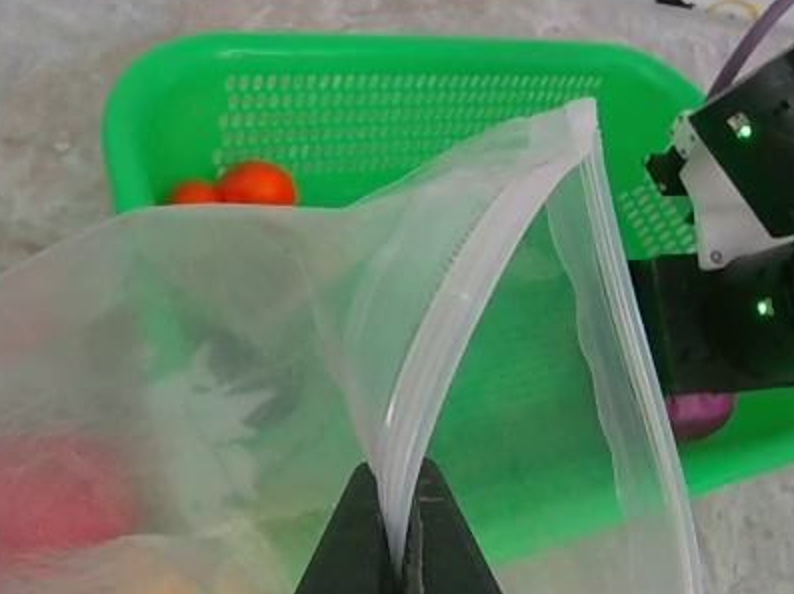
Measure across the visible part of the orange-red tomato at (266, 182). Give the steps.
Actual size ~ 4.0 cm
Edges: (219, 180), (294, 184)
Apparent size = sqrt((294 - 219)**2 + (184 - 180)**2) = 75 px
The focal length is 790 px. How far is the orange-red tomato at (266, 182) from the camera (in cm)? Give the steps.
Distance from the camera = focal length * actual size / apparent size = 790 * 4.0 / 75 = 42.1 cm
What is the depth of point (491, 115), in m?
0.48
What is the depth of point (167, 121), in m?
0.37
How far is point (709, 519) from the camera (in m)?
0.45
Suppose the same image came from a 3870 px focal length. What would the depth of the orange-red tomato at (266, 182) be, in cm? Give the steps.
Distance from the camera = focal length * actual size / apparent size = 3870 * 4.0 / 75 = 206.4 cm
